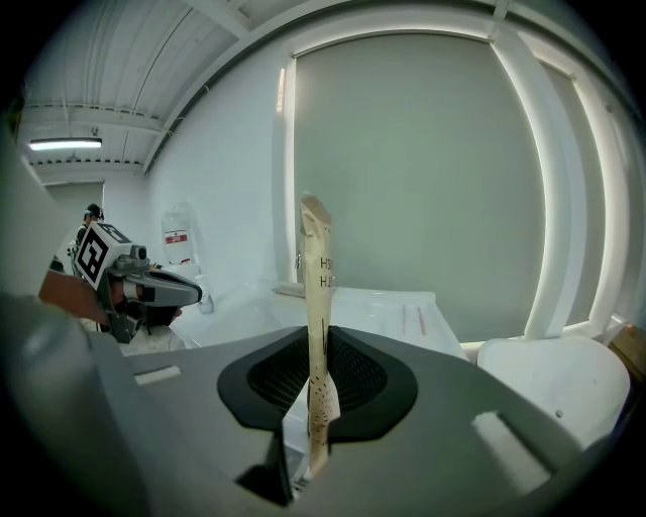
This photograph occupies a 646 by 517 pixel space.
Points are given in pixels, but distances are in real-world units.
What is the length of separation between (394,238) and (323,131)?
697 mm

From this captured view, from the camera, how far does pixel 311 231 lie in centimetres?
10.7

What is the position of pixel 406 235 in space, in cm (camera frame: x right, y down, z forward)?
(38.1, -8.6, 65.9)

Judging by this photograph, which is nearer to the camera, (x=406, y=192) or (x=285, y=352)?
(x=285, y=352)

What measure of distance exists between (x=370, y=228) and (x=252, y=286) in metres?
0.718

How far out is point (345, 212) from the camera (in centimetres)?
75.2

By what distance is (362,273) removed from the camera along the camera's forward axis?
765 millimetres

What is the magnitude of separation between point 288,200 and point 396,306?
77.4 cm

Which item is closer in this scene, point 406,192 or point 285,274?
point 406,192

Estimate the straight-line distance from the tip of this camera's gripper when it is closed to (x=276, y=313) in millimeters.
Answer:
563

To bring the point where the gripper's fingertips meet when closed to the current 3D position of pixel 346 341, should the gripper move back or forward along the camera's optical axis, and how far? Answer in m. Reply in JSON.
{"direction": "back", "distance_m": 0.026}

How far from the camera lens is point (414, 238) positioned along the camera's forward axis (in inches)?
25.44

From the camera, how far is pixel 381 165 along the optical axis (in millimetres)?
646

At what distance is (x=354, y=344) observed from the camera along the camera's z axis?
0.077 metres

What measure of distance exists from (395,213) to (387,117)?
0.505m

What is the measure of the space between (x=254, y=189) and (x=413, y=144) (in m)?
0.839

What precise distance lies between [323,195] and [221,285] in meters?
0.999

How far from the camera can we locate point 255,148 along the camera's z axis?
721 millimetres

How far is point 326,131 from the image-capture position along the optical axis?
71.1 cm

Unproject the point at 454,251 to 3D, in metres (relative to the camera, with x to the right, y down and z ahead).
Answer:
(0.602, -0.010, 0.580)

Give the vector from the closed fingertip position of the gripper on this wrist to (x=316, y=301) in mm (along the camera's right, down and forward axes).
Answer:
(2, -21, -7)

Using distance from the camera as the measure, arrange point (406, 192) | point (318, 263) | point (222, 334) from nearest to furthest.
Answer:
point (318, 263) → point (222, 334) → point (406, 192)

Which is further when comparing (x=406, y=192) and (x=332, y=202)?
(x=332, y=202)

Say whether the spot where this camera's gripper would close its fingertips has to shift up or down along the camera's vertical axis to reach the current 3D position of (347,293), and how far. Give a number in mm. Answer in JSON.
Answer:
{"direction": "down", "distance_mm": 120}

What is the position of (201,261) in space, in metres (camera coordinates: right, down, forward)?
(-1.077, 0.060, 1.122)

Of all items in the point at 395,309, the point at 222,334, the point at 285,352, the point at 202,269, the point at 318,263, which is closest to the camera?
the point at 285,352

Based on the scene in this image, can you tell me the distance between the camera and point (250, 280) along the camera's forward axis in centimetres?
86.4
